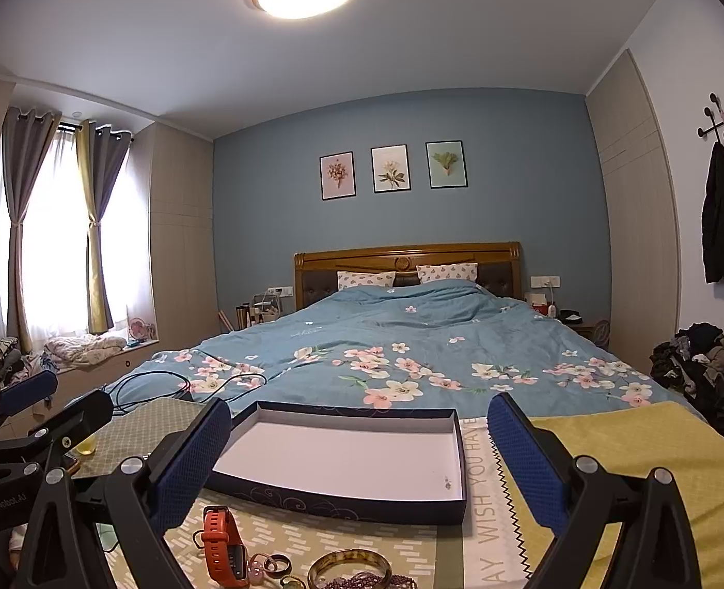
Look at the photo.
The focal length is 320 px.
point (409, 311)/point (485, 239) closer to camera = Point (409, 311).
point (272, 431) camera depth = 0.42 m.
point (227, 306) distance from lens = 2.97 m.
far object point (476, 331) vs point (413, 128) = Point (413, 128).
direct distance point (476, 331)–point (409, 311) = 0.63 m.
